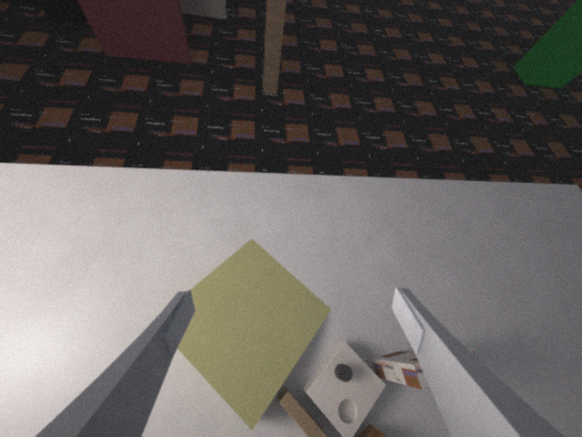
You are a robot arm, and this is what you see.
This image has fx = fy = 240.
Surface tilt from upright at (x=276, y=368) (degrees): 77
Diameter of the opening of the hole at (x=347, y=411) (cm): 2.3
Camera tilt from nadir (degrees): 28
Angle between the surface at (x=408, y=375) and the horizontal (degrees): 90
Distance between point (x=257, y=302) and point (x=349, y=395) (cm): 15.4
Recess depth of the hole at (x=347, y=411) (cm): 0.7
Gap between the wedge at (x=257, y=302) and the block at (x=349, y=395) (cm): 2.7
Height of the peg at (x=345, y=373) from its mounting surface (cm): 1.5
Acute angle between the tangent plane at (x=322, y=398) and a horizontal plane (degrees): 0
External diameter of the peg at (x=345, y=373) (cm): 1.7
